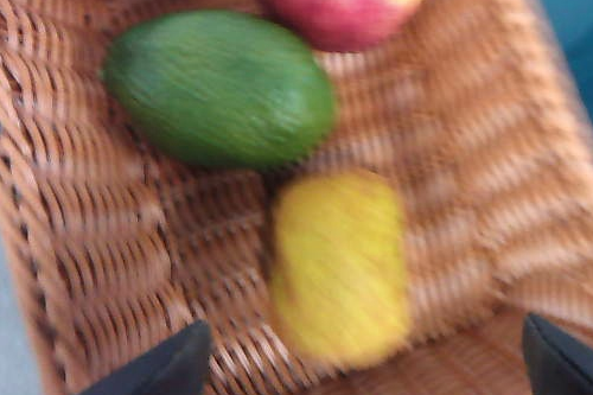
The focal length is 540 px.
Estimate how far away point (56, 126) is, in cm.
18.9
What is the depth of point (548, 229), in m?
0.210
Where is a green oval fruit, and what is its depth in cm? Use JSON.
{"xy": [220, 88], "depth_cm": 18.5}
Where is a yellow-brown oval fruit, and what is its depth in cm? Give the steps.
Position in the image: (338, 267)
Opposite edges: (330, 175), (345, 368)
Span in pixels = sqrt((345 - 330)^2 + (368 - 175)^2) = 194 px
Physical span: about 6.7 cm
Distance = focal length * physical span / span in pixels = 540 * 6.7 / 194 = 18.6 cm
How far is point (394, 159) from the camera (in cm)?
24.2
